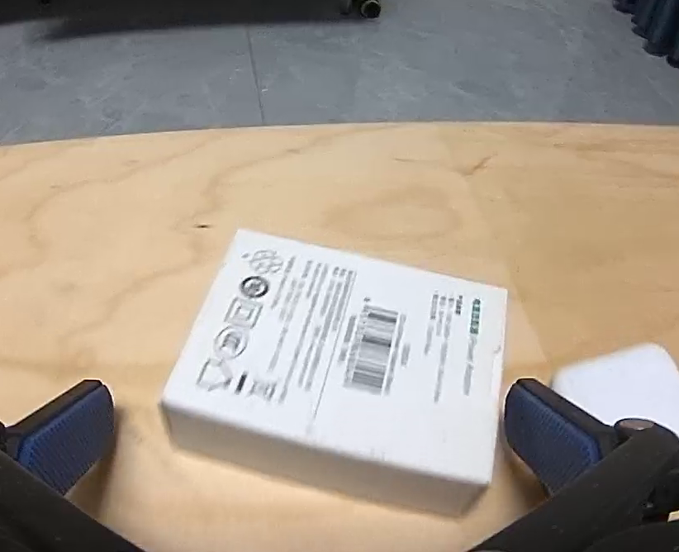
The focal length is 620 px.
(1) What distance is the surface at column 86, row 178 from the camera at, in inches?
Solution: 7.9 inches
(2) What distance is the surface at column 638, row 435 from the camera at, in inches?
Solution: 3.7 inches
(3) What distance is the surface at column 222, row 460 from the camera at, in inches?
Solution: 5.7 inches
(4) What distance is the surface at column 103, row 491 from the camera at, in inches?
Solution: 5.3 inches
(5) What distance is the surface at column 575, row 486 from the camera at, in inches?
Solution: 3.1 inches
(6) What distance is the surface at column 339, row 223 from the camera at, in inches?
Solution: 7.8 inches
